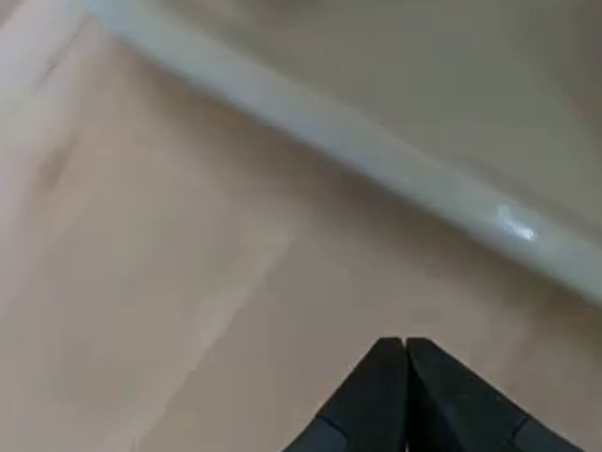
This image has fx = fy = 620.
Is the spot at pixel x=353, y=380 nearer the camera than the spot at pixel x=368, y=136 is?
Yes.
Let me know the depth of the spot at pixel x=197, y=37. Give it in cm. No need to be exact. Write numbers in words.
Fifteen centimetres.
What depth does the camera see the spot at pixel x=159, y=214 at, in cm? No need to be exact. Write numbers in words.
Fifteen centimetres.
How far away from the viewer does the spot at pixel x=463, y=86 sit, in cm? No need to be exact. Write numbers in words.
Fifteen centimetres.
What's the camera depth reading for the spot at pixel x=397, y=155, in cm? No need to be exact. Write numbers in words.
Fifteen centimetres.
